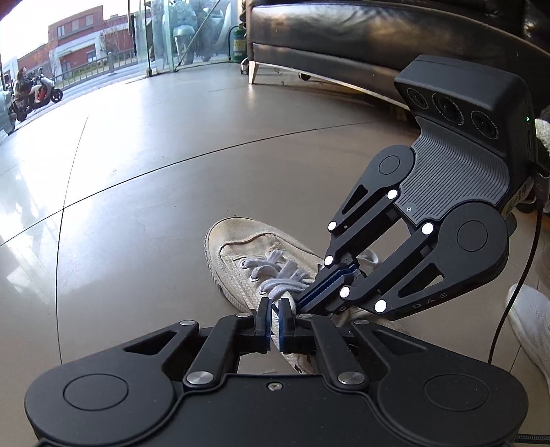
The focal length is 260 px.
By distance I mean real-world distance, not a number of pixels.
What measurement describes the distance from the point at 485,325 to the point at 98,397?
350 mm

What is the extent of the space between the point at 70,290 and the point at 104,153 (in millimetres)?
414

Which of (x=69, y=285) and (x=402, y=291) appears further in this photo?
(x=69, y=285)

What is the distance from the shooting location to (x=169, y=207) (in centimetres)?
35.4

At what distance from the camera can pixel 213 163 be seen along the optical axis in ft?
1.467

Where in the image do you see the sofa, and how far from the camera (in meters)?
[343, 36], 0.512 meters

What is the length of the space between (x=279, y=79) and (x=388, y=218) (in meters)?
1.154

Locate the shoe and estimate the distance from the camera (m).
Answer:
(262, 271), 0.215 m

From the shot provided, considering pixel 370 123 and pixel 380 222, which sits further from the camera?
pixel 370 123

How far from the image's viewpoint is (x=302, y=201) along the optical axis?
14.60 inches

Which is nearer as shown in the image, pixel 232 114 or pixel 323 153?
pixel 323 153

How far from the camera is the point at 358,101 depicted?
0.839 metres

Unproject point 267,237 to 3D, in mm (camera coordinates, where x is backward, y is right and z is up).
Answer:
(-255, -10, 3)

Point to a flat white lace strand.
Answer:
(285, 285)

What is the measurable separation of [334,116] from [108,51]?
3.214 m

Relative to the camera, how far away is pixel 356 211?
164 mm

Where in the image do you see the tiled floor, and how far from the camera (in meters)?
[155,164], 0.450 meters

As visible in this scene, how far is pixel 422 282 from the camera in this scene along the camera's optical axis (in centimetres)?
11.5

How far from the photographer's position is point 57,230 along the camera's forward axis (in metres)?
0.315

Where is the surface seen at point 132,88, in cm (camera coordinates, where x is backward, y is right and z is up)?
(-116.2, -85.4, 89.6)

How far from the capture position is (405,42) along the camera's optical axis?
395 mm
